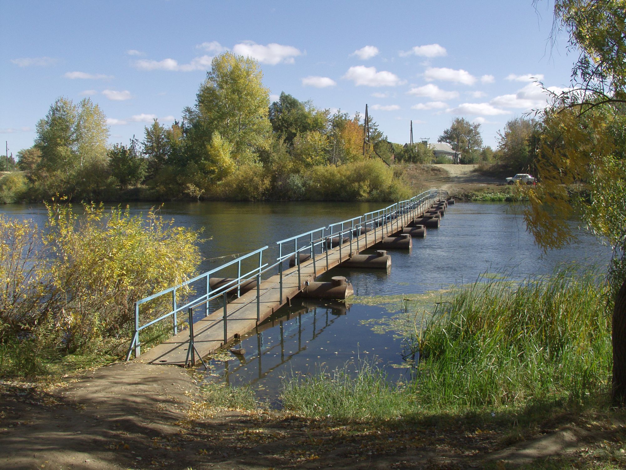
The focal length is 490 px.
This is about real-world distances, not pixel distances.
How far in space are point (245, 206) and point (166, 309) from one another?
4284cm

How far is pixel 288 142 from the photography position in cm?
7000

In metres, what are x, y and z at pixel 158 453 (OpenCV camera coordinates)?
(-1.37, 1.93, 4.38)

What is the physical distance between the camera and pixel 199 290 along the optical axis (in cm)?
1449

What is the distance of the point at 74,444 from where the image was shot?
14.0 feet

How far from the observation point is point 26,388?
5.80m

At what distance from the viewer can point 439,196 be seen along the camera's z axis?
57.3 metres

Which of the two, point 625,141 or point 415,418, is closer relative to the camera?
point 415,418

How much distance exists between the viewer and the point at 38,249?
50.9 ft

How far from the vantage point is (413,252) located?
2303 centimetres

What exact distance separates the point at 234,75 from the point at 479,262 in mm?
46788

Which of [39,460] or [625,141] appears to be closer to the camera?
[39,460]

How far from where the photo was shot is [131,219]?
997 cm

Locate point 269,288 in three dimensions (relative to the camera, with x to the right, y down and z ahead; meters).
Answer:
(-1.16, 1.42, 13.16)

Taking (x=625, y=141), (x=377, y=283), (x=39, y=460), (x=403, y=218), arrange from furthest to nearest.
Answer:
(x=403, y=218) → (x=377, y=283) → (x=625, y=141) → (x=39, y=460)

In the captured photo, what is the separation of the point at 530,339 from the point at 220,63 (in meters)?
57.4

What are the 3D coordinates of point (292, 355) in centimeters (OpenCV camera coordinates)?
(-41, 236, 974)

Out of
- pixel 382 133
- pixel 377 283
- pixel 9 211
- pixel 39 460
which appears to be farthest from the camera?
pixel 382 133

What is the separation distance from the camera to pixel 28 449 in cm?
402

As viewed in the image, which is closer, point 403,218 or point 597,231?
point 597,231

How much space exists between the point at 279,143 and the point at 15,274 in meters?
59.5

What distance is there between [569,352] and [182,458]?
606 centimetres

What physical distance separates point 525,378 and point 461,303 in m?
2.69
